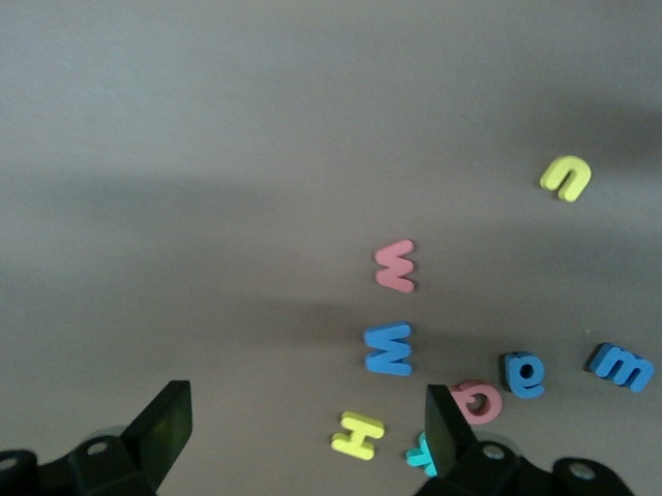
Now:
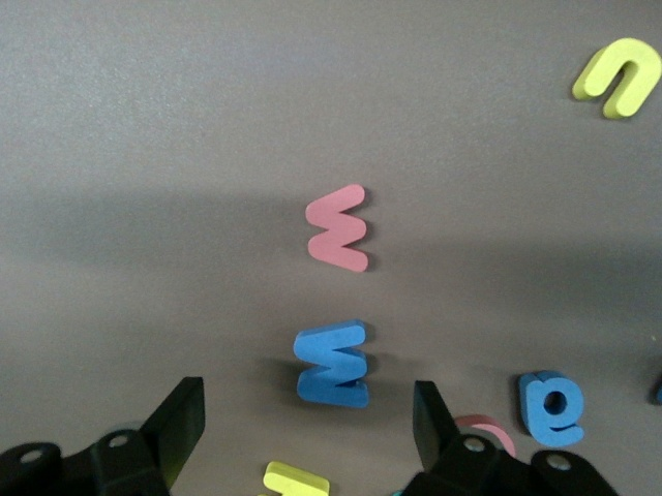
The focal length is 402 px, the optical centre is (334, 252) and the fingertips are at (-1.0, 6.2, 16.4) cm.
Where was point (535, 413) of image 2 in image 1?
[514, 378]
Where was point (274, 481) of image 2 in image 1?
[348, 423]
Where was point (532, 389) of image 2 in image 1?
[512, 362]
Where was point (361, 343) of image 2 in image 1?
[407, 336]
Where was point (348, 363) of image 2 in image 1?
[398, 348]
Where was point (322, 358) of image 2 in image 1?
[382, 345]
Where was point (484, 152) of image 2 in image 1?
[485, 218]
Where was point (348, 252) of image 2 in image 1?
[401, 280]
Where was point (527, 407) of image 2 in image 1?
[509, 374]
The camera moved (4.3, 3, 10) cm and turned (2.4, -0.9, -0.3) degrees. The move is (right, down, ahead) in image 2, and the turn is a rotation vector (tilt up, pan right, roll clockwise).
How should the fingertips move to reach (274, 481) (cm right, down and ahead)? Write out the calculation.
Same point in image 1: (348, 423)
Lens distortion: small
Corrected for the turn = (348, 423) rotated by (-2.4, 0.9, 0.3) degrees = (354, 443)
Parallax in x = 354 − 274 = 80 px
Pixels from centre = 354 − 334 = 20 px
Depth = (focal length × move right − pixels from centre × move ahead) ÷ parallax = (402 × 4.3 − 20 × 10) ÷ 80 = (1728.6 − 200) ÷ 80 = 1528.6 ÷ 80 = 19.1 cm
Right of the camera = (x − centre x) × depth ÷ focal length = (274 − 334) × 19.1 ÷ 402 = -2.9 cm
Down from the camera = (y − centre y) × depth ÷ focal length = (481 − 252) × 19.1 ÷ 402 = 10.9 cm
Offset = (right, down, depth) − fingertips = (-2.9, 10.9, 19.1) − (-1.0, 6.2, 16.4) = (-1.9, 4.7, 2.7) cm
Between the fingers? no
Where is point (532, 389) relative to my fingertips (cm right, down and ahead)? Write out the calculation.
Same point in image 1: (512, 362)
Lens distortion: small, but the shift is too small to rely on once the turn is undone
Depth ≈ 17.1 cm
Right of the camera = (x − centre x) × depth ÷ focal length = (532 − 334) × 17.1 ÷ 402 = 8.4 cm
Down from the camera = (y − centre y) × depth ÷ focal length = (389 − 252) × 17.1 ÷ 402 = 5.8 cm
Offset = (right, down, depth) − fingertips = (8.4, 5.8, 17.1) − (-1.0, 6.2, 16.4) = (9.4, -0.4, 0.7) cm
Between the fingers? no
